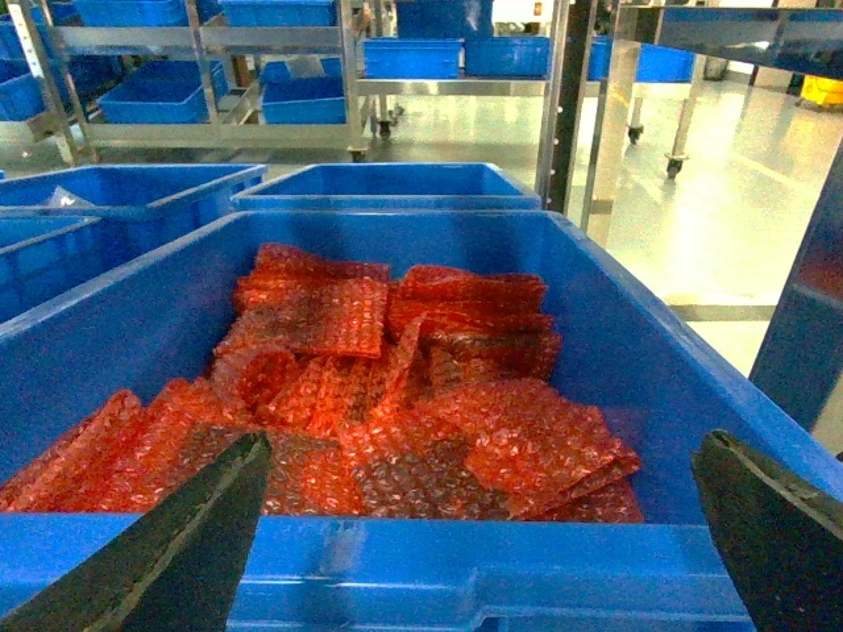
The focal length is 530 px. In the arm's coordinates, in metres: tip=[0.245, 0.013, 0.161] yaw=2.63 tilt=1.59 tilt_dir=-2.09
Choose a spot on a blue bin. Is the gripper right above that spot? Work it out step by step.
Blue bin: at (434, 566)
Going straight down, the gripper lands at: (469, 591)
Offset right in the image ~ -0.009 m
Offset up in the image ~ 0.005 m
Image right, in the arm's axes = (cos(yaw), sin(yaw)) = (cos(2.63), sin(2.63)) = (-0.872, 0.490)
Image up, in the arm's axes = (-sin(yaw), cos(yaw)) = (-0.490, -0.872)
Move = offset right * image right + offset up * image up = -0.009 * (-0.872, 0.490) + 0.005 * (-0.490, -0.872) = (0.005, -0.009) m
New position = tip + move = (0.245, 0.013) + (0.005, -0.009) = (0.250, 0.004) m
Distance to move = sqrt(0.005**2 + (-0.009)**2) = 0.010 m
Lined up (within 0.02 m)? 0.010 < 0.02, so yes
